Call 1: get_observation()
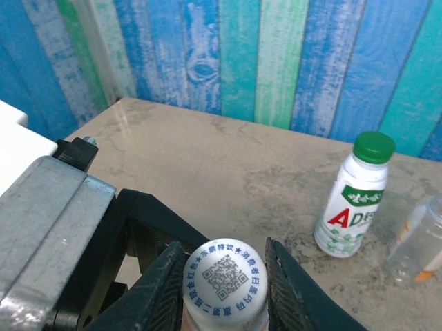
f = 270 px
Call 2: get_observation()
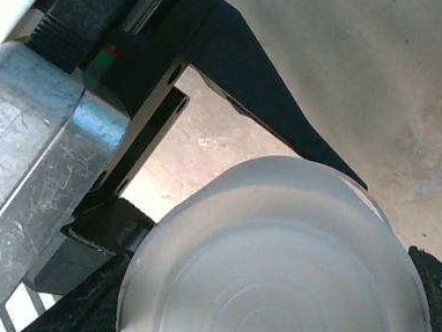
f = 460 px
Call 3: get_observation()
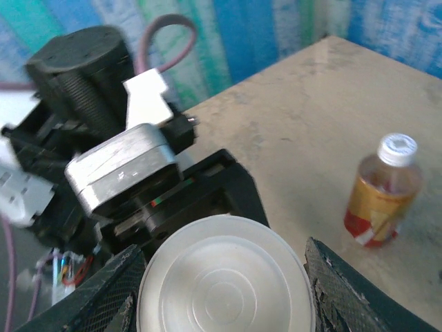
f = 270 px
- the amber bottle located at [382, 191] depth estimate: 29.1 cm
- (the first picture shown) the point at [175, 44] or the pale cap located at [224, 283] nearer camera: the pale cap located at [224, 283]
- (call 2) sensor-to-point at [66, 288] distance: 13.8 cm
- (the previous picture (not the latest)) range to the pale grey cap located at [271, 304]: 7.9 cm
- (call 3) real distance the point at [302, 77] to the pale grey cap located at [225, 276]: 67.7 cm
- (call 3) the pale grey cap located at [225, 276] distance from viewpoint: 8.6 cm
